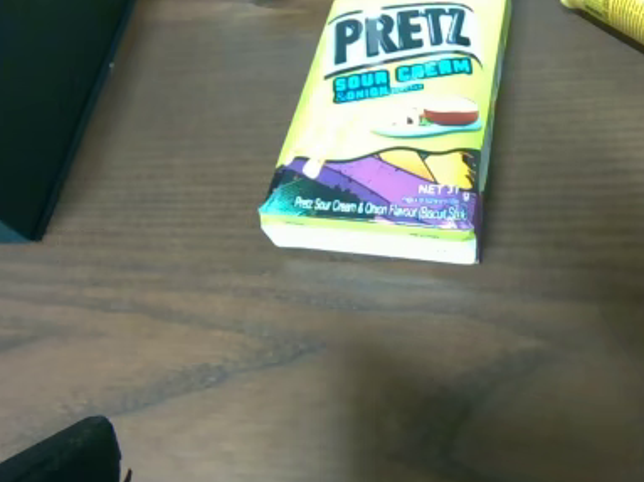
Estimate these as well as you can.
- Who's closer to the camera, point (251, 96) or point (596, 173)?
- Point (596, 173).
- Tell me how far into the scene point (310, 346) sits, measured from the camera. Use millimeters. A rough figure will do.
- 193 millimetres.
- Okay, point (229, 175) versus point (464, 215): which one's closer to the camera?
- Point (464, 215).
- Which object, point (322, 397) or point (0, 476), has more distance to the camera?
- Point (322, 397).
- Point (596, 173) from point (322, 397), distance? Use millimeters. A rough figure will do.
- 133 millimetres.
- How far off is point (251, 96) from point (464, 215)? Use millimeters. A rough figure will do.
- 131 millimetres.
